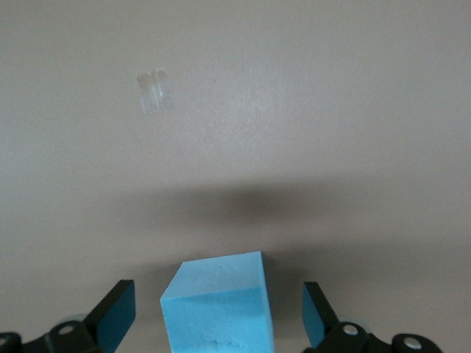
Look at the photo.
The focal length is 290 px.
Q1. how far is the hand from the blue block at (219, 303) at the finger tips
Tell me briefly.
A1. Close to 21 mm.

